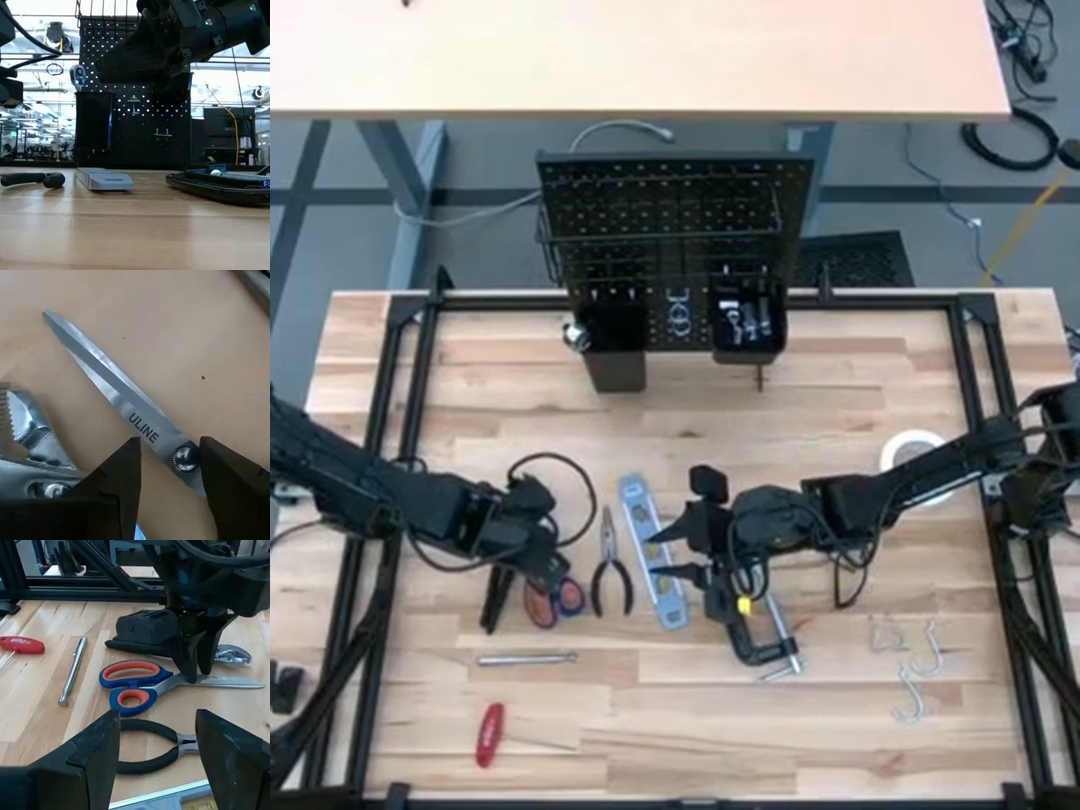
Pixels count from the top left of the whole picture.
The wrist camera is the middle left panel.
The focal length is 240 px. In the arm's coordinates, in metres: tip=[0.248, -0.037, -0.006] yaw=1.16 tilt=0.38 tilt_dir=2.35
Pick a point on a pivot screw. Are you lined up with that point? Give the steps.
Pivot screw: at (185, 457)
Spot straight below the gripper: (172, 449)
Gap right in the image ≈ 0.006 m
Gap up in the image ≈ -0.004 m
Image right, in the arm's axes = (cos(yaw), sin(yaw)) = (cos(1.16), sin(1.16)) = (0.399, 0.917)
Image up, in the arm's axes = (-sin(yaw), cos(yaw)) = (-0.917, 0.399)
Move = gap right · image right + gap up · image up = 0.006 · (0.399, 0.917) + (-0.004) · (-0.917, 0.399) = (0.006, 0.004) m
Target = tip + move = (0.248, -0.037) + (0.006, 0.004) = (0.254, -0.033) m
Distance to move = √(0.006² + 0.004²) = 0.007 m
Lined up (within 0.02 m)? 0.007 < 0.02, so yes
